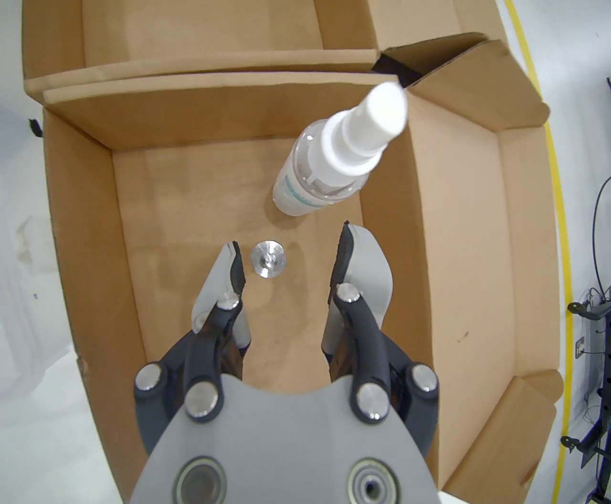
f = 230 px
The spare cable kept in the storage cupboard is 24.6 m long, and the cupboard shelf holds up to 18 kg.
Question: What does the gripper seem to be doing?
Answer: Picking an item from a box

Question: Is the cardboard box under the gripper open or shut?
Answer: Open

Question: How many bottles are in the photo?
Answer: One

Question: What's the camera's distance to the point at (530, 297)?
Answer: Approximately 26.8 cm

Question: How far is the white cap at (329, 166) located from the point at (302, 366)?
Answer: Approximately 18.6 cm

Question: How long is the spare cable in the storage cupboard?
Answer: The spare cable is 24.6 m long.

